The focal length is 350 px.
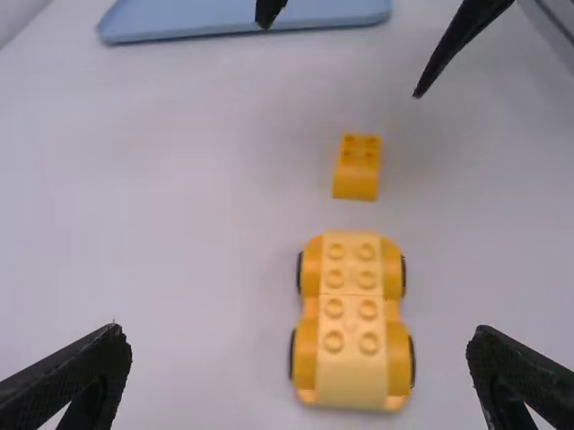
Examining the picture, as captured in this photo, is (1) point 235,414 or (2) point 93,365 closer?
(2) point 93,365

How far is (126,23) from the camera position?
0.476 m

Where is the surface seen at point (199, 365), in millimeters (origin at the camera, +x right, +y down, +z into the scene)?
(-54, 84, 199)

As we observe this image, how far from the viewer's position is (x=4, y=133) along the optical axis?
0.354 meters

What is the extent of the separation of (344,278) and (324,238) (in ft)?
0.089

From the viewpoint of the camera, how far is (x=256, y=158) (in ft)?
0.969

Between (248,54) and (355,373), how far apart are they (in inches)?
14.31

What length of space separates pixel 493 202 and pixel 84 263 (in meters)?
0.294

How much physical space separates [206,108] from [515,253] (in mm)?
290

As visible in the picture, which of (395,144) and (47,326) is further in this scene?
(395,144)

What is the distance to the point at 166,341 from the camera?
20.9 cm

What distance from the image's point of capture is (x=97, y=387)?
0.082 m

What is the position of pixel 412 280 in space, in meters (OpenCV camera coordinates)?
(0.073, 0.039, 0.217)

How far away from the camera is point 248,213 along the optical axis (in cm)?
26.1

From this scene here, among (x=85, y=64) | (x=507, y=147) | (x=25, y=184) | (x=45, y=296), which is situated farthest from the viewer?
(x=85, y=64)

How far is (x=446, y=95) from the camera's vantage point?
12.65 inches

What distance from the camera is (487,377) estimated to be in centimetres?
8.6

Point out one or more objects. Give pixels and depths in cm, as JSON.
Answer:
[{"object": "small block", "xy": [357, 170], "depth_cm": 24.6}]
